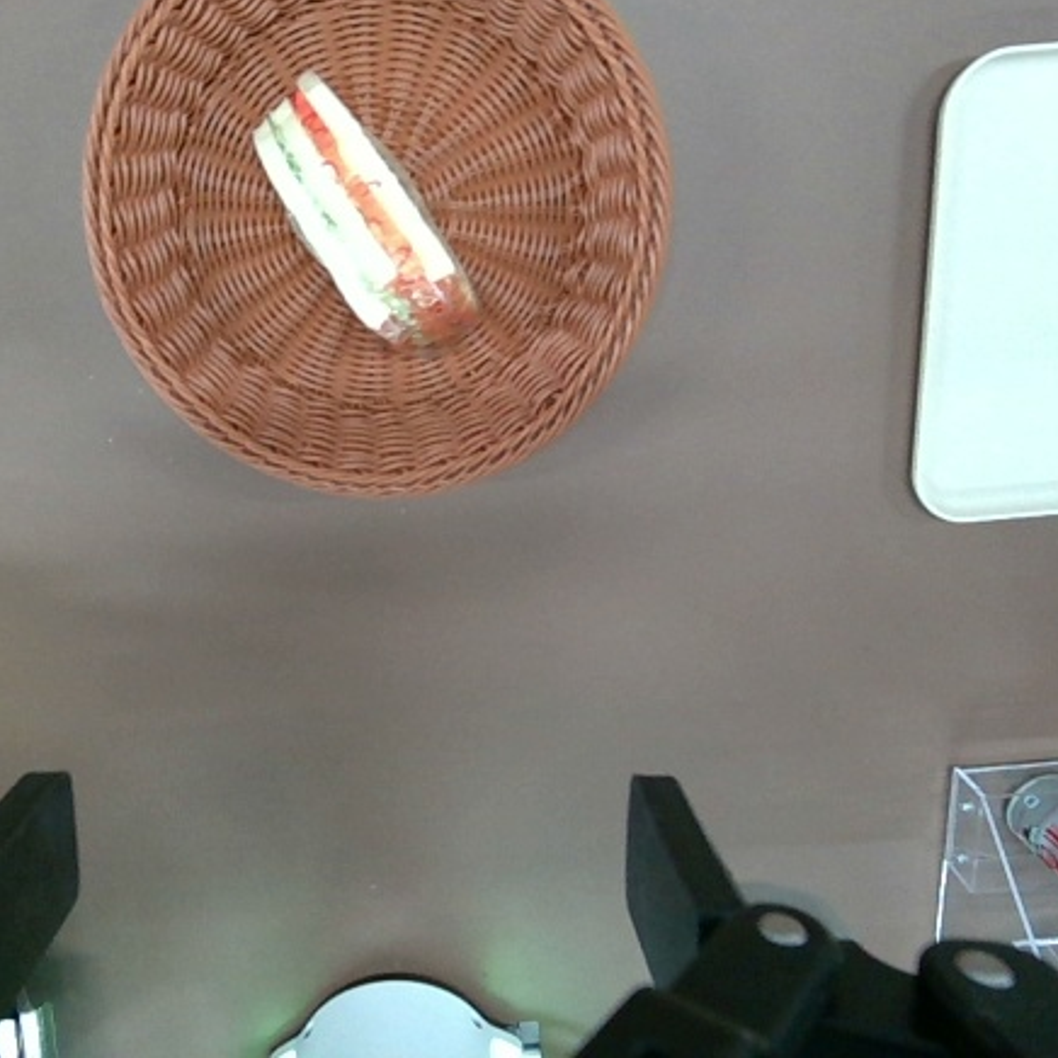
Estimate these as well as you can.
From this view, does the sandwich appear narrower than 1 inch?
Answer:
No.
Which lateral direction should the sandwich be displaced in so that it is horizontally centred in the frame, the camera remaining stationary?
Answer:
Right.
